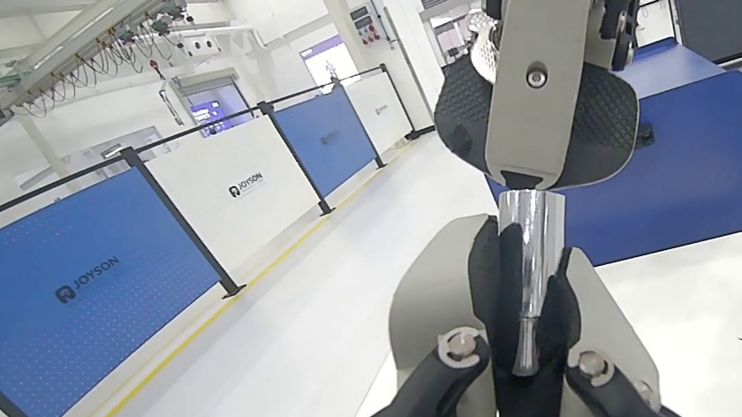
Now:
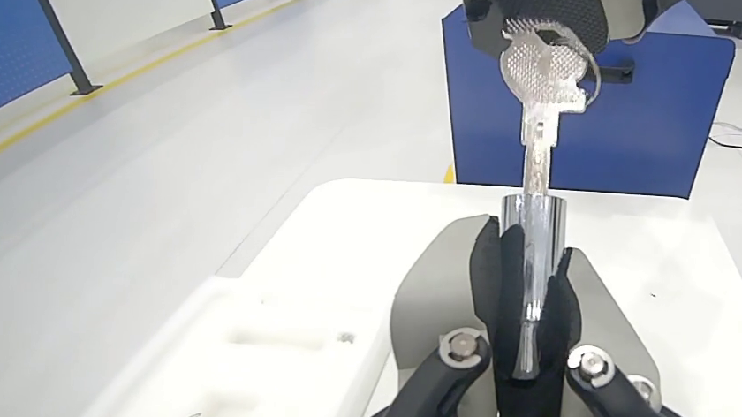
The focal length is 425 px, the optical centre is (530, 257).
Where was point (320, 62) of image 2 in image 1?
[407, 214]
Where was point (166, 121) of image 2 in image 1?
[298, 299]
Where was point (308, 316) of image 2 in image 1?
out of view
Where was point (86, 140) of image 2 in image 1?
[239, 331]
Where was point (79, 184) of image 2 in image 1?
[238, 369]
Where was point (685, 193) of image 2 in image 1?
out of view
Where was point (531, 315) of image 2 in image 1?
moved
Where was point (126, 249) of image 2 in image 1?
[281, 416]
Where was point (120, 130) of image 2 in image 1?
[264, 316]
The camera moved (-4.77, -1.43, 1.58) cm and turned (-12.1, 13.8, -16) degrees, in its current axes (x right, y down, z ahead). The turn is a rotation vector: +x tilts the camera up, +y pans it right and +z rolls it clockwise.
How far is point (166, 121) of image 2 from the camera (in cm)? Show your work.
Match in image 1: (298, 299)
Lens distortion: too large to triangulate
Depth ≈ 219.4 cm
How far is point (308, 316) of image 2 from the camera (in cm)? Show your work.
Match in image 1: out of view, so can't triangulate
Depth ≈ 40.5 cm
